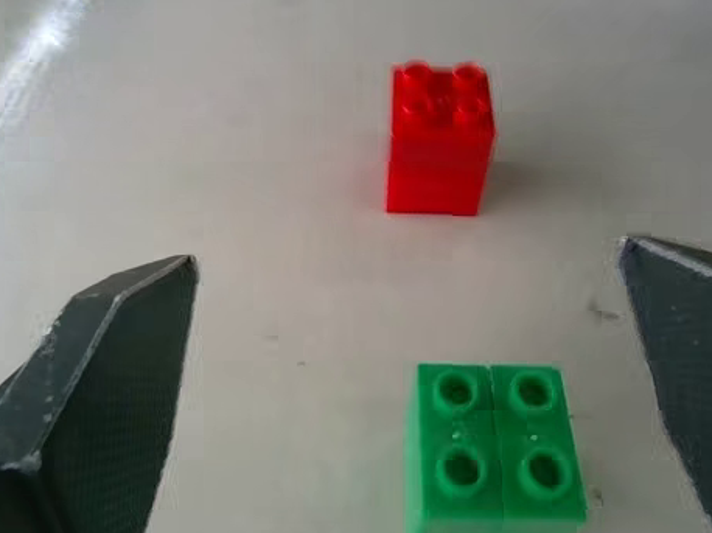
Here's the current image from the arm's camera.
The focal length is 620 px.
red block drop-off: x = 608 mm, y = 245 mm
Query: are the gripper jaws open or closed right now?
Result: open, spread apart
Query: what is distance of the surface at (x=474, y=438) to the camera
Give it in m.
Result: Roughly 0.12 m from the viewpoint.
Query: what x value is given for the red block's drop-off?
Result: the x value for the red block's drop-off is 608 mm.
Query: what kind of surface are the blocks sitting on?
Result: they're on a smooth, plain greyish surface with a few small marks.
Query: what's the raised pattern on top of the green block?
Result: four round studs with hollow centres
